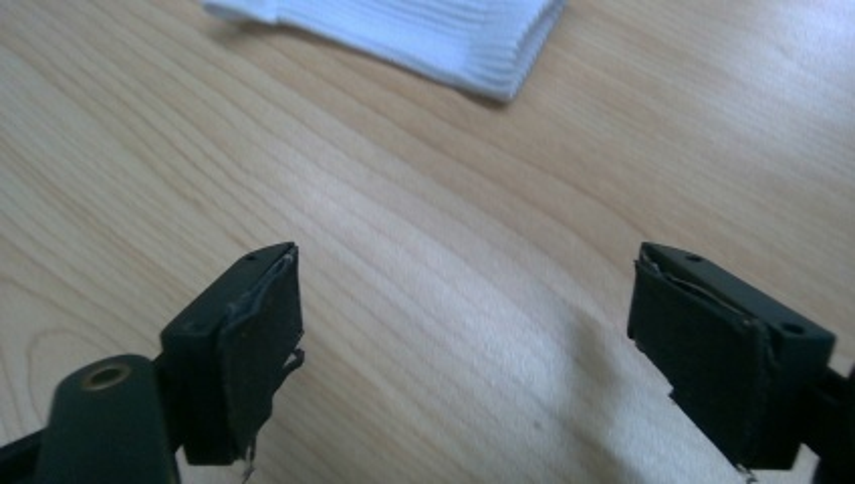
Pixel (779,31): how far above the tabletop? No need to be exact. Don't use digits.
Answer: zero millimetres
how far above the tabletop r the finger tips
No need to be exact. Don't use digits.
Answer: sixteen millimetres
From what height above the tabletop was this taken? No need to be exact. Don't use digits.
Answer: one hundred twenty-one millimetres
